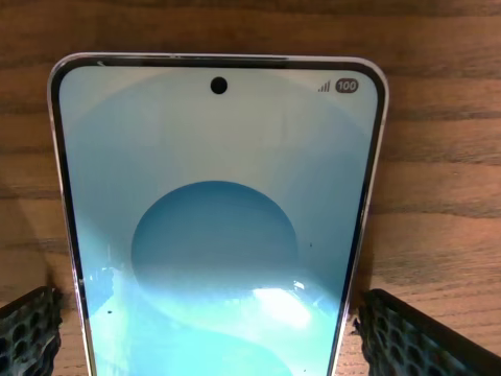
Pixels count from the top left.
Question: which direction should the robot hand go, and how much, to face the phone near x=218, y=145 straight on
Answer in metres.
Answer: Right 0.003 m, then up 0.048 m.

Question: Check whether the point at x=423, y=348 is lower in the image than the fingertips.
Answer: Yes.

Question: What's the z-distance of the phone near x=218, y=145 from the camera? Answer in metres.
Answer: ~0.075 m.

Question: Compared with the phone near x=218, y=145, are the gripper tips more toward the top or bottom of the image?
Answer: Bottom.

